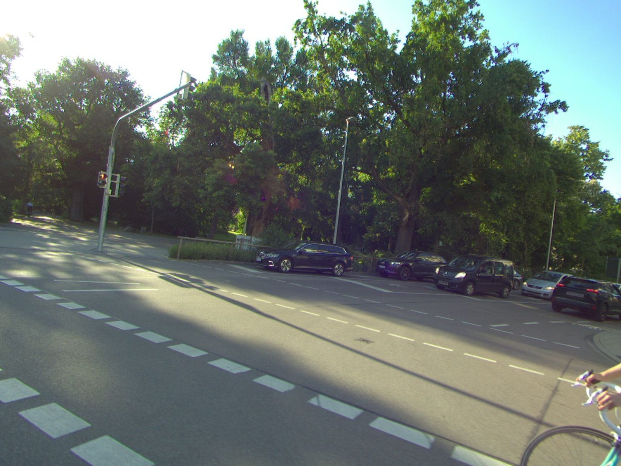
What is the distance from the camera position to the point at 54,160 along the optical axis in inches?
1667

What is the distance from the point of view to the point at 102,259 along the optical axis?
1342 centimetres

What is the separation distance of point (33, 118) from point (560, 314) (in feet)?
152

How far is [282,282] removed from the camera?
498 inches

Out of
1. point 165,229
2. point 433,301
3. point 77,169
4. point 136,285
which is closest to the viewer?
point 136,285

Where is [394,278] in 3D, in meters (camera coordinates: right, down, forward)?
(4.79, 2.48, 21.55)

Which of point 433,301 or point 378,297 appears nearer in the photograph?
point 378,297

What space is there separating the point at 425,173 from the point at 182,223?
3656cm

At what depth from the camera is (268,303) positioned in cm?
861

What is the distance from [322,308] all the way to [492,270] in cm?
1170

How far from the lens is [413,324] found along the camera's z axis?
849 cm

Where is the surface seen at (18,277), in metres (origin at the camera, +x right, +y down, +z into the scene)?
(-6.04, 0.89, 8.13)

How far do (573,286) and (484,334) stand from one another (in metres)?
8.77

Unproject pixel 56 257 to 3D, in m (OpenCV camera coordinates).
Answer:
(-8.10, 0.76, 12.50)

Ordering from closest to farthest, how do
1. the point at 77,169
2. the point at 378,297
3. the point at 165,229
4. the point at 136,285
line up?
1. the point at 136,285
2. the point at 378,297
3. the point at 77,169
4. the point at 165,229

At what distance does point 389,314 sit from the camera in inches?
368

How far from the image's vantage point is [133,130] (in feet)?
141

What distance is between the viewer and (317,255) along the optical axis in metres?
17.2

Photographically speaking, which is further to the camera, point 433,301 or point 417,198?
point 417,198

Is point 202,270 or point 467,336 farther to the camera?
point 202,270

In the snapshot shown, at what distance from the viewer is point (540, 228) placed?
108ft

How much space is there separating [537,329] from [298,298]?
679 centimetres

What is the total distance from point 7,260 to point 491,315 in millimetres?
14055
